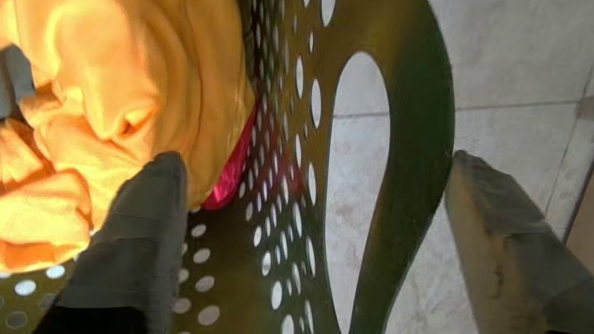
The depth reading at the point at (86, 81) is 347 mm.
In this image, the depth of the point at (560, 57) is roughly 575 mm.
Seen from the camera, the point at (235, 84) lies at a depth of 369 mm.
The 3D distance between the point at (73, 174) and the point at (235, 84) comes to 135 mm.
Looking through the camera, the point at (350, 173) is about 586 mm away.
